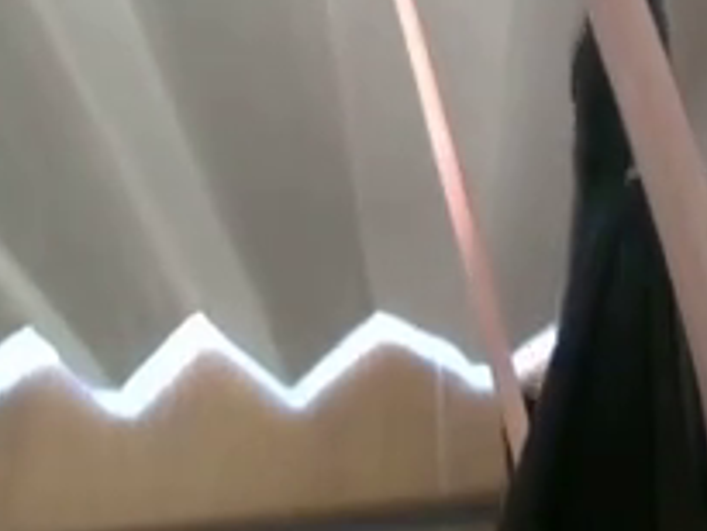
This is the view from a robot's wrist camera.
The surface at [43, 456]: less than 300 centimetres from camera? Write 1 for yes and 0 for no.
1
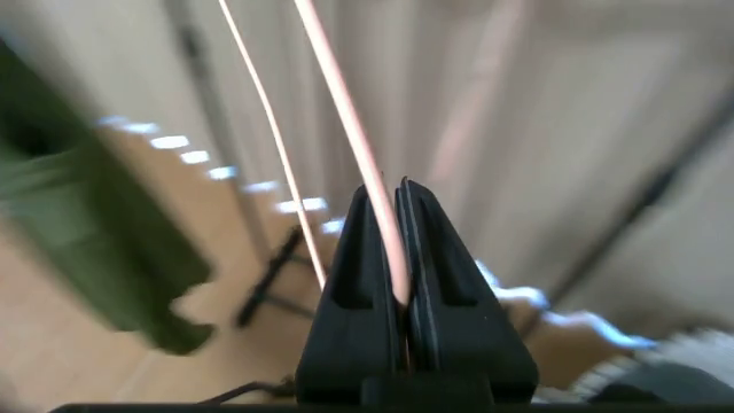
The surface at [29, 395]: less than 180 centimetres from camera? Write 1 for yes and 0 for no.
1
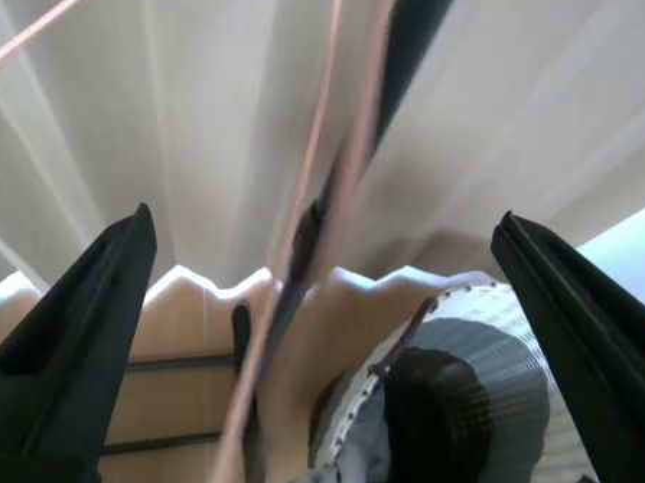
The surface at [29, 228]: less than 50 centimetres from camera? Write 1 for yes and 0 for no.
0
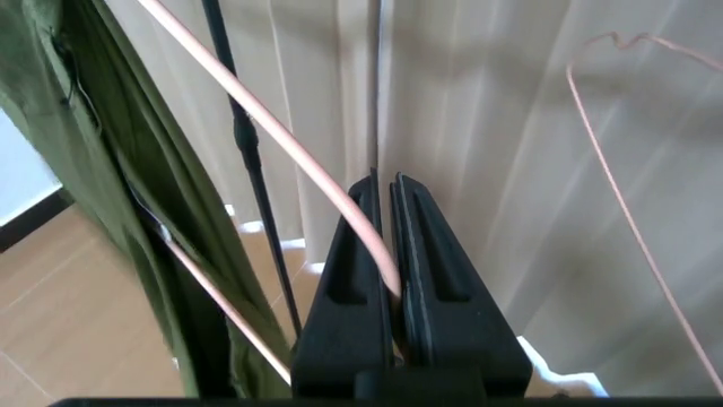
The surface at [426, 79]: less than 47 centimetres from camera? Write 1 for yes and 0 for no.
0
